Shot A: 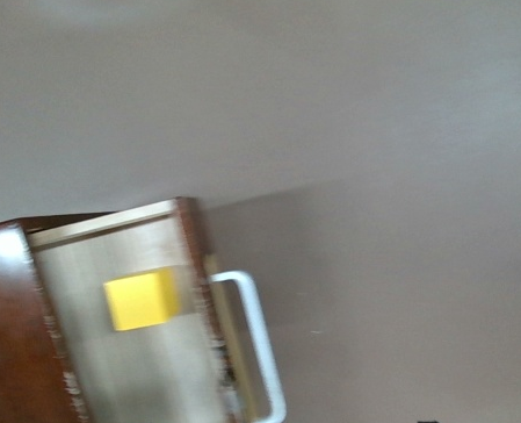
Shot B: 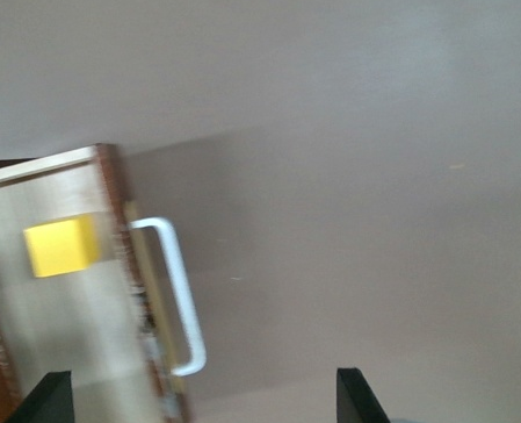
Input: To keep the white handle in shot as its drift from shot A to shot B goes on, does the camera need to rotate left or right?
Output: Left
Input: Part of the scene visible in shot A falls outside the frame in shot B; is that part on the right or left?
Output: Left
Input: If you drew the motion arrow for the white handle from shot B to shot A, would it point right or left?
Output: Right
